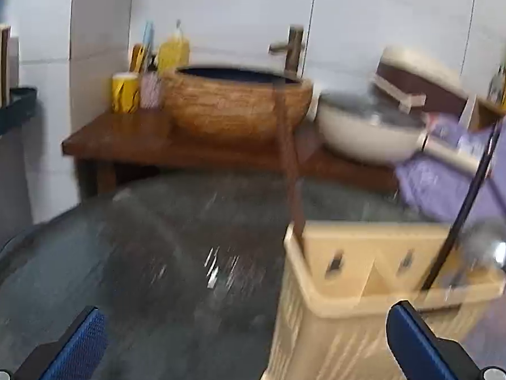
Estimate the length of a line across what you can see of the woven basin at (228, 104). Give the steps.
True span ≈ 34.1 cm
Edges: (164, 101), (307, 108)
Span in pixels = √((307 − 164)² + (108 − 101)²) = 143 px
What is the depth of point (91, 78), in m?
0.818
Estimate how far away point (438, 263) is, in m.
0.234
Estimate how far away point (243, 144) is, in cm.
79.0
